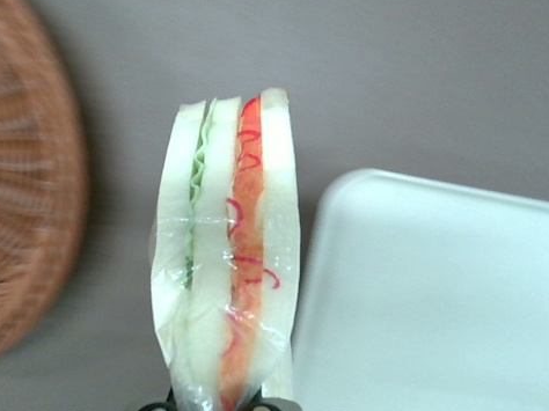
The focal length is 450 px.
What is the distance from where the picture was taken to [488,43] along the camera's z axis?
301mm

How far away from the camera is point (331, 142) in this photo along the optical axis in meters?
0.310

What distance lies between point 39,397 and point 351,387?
24.4 cm

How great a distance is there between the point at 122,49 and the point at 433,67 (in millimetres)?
204

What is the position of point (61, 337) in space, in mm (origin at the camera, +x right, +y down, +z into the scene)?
(-161, 100, 328)

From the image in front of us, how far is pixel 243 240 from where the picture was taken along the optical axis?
14.6cm

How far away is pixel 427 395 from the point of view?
0.340 metres

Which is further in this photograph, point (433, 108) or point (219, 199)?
point (433, 108)

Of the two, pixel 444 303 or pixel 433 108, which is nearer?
pixel 433 108

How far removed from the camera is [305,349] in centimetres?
33.1

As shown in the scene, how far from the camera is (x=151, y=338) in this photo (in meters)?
0.330

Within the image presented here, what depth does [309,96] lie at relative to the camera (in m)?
0.305

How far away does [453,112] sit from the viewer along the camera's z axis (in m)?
0.308

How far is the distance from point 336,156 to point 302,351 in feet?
0.476

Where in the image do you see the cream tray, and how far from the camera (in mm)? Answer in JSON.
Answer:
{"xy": [474, 344], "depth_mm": 333}

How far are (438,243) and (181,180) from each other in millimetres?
223

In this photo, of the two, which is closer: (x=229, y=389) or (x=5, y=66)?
(x=229, y=389)

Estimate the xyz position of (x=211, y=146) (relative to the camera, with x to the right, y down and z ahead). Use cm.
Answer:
(-2.4, -2.2, 16.8)

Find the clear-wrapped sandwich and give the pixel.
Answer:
(227, 251)
